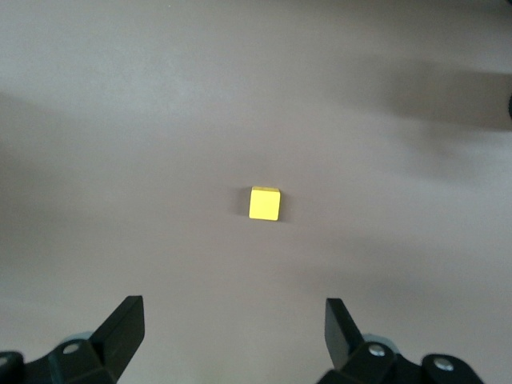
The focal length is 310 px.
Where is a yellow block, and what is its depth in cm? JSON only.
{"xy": [266, 199], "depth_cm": 53.7}
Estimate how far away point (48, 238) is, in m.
0.61
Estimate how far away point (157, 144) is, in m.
0.57
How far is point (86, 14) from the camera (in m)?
0.54
